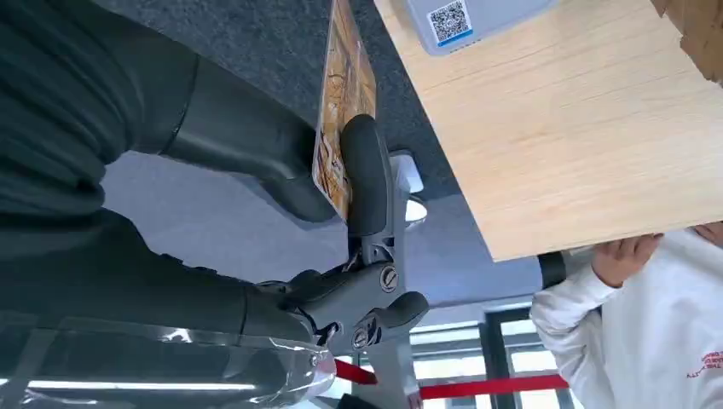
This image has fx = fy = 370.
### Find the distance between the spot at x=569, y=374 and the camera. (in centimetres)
approx. 91.4 cm

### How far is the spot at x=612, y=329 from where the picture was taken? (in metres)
approx. 0.865 m

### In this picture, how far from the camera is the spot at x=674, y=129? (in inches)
approx. 14.1 in

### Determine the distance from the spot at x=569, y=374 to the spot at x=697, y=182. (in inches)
approx. 26.2 in

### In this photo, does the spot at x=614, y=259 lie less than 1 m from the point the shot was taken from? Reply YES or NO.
YES

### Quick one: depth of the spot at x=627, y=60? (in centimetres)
approx. 29.1 cm

